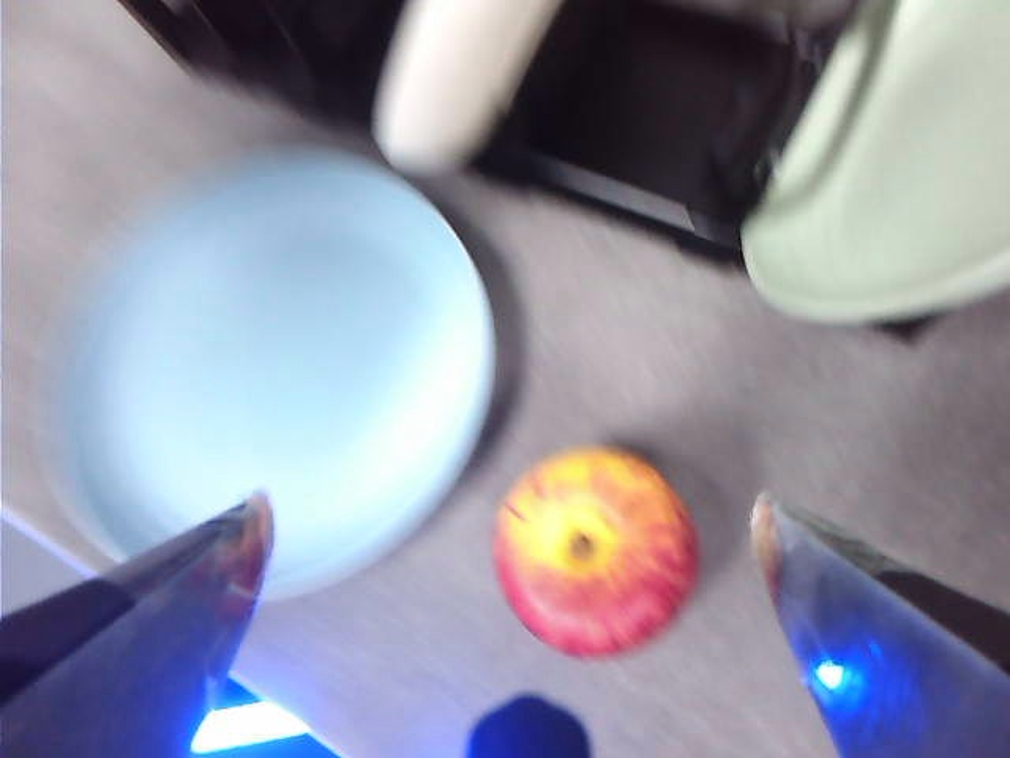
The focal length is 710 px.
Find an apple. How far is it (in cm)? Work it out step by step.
Position in the image: (598, 547)
Edge pixels: (549, 459), (640, 642)
Span in the image = √((640 − 549)² + (642 − 459)²) = 204 px
Actual span ≈ 6.5 cm
Distance from the camera = focal length × actual span ÷ span in the image = 710 × 6.5 ÷ 204 = 22.6 cm
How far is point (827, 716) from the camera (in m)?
0.075
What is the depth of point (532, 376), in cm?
31.2
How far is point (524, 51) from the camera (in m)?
0.237
